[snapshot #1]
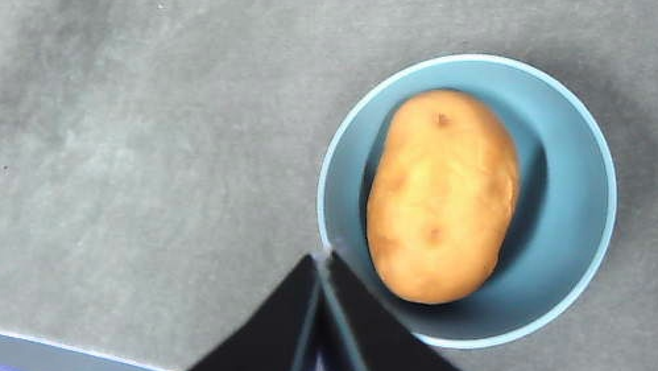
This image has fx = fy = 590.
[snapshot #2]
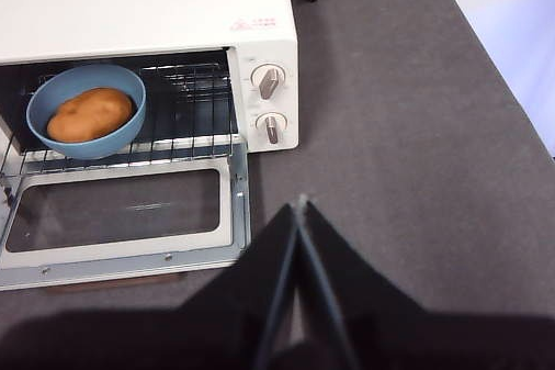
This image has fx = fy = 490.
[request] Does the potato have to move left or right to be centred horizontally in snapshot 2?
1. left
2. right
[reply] 2.
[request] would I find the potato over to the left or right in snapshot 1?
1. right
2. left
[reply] 1.
